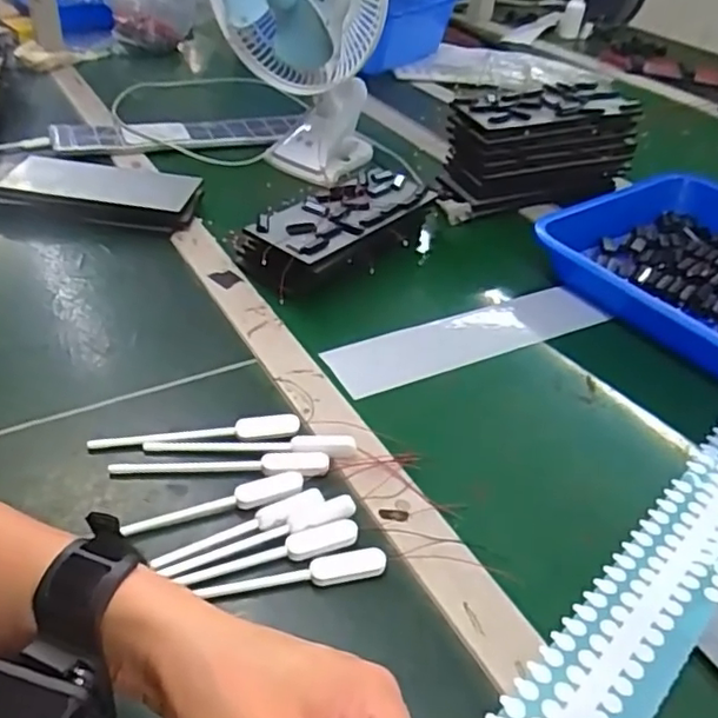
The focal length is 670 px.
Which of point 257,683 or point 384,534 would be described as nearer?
point 257,683

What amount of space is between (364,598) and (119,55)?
1057mm

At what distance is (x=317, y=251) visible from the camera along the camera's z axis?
580mm

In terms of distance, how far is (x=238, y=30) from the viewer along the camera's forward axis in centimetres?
73.5

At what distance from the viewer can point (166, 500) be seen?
16.64 inches

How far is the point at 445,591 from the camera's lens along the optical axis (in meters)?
0.396

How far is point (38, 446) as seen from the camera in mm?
455

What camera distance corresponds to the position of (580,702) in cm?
35.6

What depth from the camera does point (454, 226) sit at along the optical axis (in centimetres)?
74.2

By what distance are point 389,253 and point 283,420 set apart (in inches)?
9.45

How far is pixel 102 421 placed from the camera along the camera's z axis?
1.546 ft

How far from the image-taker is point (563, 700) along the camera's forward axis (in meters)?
0.355

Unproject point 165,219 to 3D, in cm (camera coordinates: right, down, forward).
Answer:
(-19.5, -13.9, 65.7)

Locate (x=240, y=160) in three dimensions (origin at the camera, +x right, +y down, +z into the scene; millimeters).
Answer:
(-151, -249, 832)

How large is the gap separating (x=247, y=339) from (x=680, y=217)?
0.509m

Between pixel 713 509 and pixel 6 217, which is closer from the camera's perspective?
pixel 713 509

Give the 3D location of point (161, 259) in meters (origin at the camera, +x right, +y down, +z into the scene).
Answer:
(-0.195, -0.097, 0.644)

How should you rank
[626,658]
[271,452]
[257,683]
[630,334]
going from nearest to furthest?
[257,683] → [626,658] → [271,452] → [630,334]

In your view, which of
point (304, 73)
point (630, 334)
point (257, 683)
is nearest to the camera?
point (257, 683)

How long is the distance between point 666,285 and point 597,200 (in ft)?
0.381

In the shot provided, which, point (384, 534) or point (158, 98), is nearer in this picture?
point (384, 534)

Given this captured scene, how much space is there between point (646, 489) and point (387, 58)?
87.3 cm

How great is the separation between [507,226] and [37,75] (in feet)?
2.397
